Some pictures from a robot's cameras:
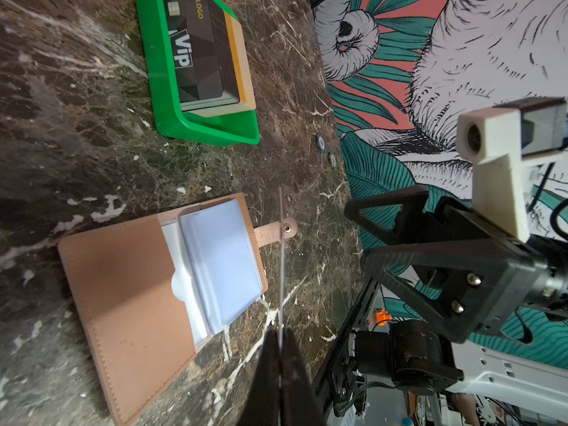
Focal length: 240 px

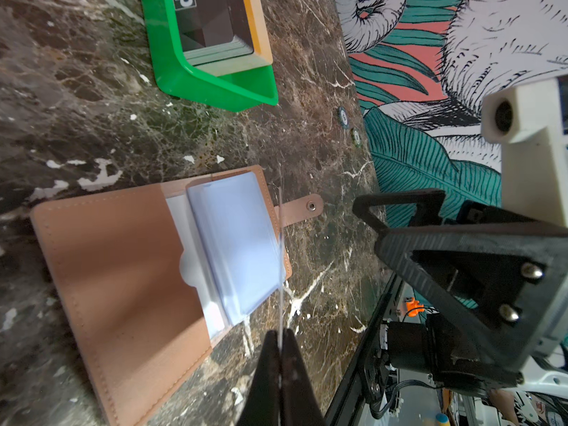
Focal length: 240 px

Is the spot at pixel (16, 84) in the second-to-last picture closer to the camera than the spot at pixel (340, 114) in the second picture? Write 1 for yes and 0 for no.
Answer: 1
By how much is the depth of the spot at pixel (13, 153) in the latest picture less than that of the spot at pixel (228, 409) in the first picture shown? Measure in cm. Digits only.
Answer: 10.7
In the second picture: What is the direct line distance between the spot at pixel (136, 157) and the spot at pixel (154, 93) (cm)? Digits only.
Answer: 4.6
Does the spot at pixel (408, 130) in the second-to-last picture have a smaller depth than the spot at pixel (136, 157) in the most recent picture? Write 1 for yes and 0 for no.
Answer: 0
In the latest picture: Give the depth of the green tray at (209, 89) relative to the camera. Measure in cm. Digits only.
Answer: 15.7
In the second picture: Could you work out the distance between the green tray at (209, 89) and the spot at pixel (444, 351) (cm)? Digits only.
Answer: 39.6
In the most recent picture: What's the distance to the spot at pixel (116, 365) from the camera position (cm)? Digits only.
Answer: 10.9
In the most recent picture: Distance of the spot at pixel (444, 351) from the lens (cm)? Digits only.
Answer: 32.3
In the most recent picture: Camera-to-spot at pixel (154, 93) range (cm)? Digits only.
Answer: 15.6
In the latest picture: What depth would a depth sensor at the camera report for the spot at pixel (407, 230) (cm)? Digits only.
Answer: 13.0
